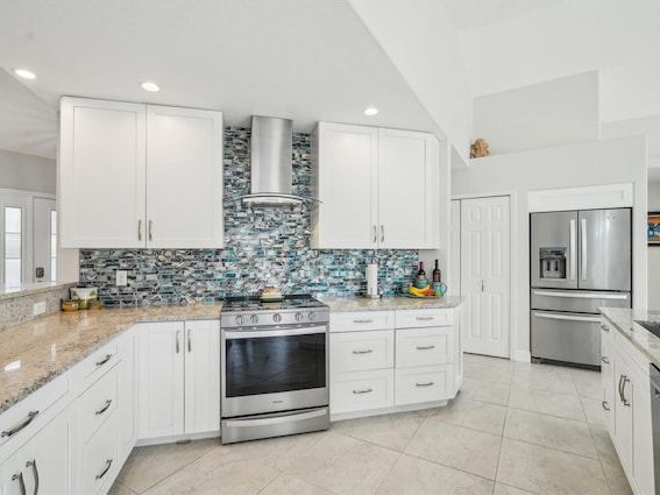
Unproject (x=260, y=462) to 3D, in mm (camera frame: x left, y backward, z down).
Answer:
(433, -2125, 1337)

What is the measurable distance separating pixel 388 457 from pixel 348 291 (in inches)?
56.7

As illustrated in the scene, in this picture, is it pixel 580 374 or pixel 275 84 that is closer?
pixel 275 84

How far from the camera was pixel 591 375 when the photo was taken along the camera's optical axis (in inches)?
141

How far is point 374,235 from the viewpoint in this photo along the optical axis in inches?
121

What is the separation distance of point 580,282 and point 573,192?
1.00m

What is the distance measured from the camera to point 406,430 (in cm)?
251

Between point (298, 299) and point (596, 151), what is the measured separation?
3548mm

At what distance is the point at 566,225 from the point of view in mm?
3767

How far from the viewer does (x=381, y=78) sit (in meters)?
2.19

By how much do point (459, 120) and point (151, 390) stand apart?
12.7 ft

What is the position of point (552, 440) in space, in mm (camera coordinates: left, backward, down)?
(-1543, -2351, 1341)

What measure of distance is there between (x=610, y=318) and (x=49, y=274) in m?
6.16

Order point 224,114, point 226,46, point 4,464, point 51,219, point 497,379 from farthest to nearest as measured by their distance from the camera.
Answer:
point 51,219, point 497,379, point 224,114, point 226,46, point 4,464

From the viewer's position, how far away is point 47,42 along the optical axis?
5.93 ft

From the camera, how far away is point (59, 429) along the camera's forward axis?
133 centimetres

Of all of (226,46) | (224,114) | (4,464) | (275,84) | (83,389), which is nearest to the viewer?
(4,464)

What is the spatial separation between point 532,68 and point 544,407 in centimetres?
371

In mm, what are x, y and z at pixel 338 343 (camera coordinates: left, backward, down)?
(-62, -2583, 722)

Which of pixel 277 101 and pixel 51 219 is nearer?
pixel 277 101

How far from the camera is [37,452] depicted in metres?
1.19

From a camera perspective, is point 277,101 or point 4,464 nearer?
point 4,464

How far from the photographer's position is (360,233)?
304 centimetres
